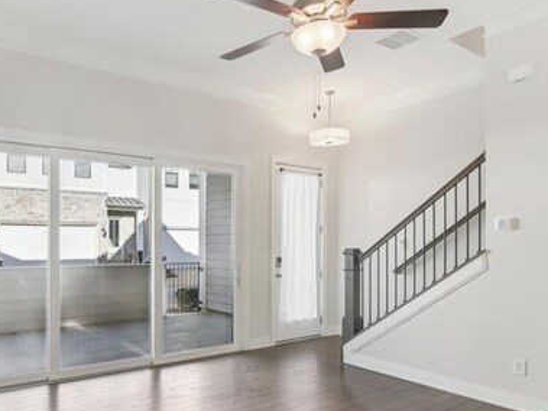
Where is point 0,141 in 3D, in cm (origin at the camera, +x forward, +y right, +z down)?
(393, -258, -62)

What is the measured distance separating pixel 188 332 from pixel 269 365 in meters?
1.31

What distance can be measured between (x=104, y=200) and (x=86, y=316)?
139cm

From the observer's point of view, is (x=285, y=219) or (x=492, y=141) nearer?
(x=492, y=141)

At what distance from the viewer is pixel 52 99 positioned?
428cm

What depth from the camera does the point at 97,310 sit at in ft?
16.4

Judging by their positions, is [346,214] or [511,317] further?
[346,214]

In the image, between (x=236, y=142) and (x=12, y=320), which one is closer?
(x=12, y=320)

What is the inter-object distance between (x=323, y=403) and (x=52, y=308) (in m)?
2.72

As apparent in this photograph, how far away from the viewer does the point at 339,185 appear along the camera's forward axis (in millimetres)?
7124

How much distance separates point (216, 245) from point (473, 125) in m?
3.39

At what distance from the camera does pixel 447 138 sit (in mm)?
6018

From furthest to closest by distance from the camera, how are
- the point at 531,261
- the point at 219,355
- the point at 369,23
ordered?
the point at 219,355 → the point at 531,261 → the point at 369,23

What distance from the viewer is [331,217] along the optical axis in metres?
7.00

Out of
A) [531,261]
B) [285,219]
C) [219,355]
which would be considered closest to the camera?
[531,261]

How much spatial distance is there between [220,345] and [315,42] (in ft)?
13.0

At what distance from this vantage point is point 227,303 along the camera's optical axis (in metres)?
5.85

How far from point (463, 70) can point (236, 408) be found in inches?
179

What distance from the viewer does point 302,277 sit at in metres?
6.52

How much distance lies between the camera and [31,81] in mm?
4149

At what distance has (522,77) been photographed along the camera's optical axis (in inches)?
170

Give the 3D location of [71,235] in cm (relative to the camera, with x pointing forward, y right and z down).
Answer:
(442, -213, 31)

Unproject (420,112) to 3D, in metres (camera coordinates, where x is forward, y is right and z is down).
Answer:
(6.30, 1.83, -1.18)
